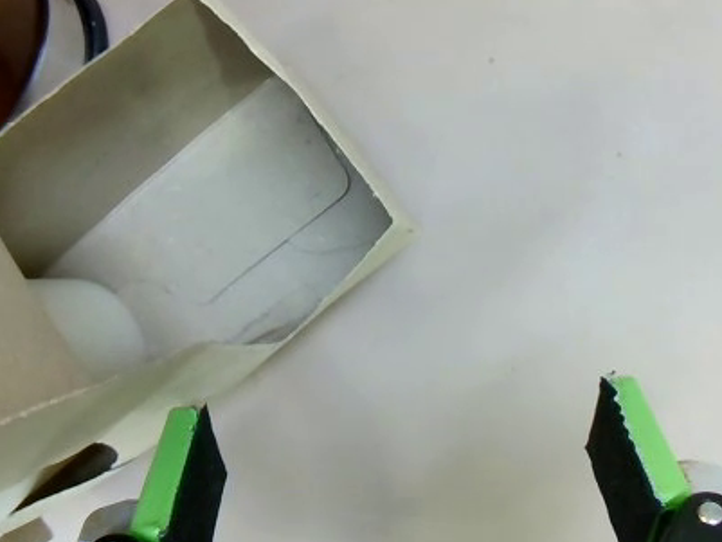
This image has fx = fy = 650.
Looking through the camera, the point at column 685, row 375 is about 0.22 m away.
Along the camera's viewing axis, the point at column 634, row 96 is 0.23 m out.
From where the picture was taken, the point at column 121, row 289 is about 0.26 m away.
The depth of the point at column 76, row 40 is 0.25 m.
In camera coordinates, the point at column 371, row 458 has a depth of 0.24 m.
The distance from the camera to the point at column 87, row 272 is 0.26 m.
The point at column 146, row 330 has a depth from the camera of 0.25 m.
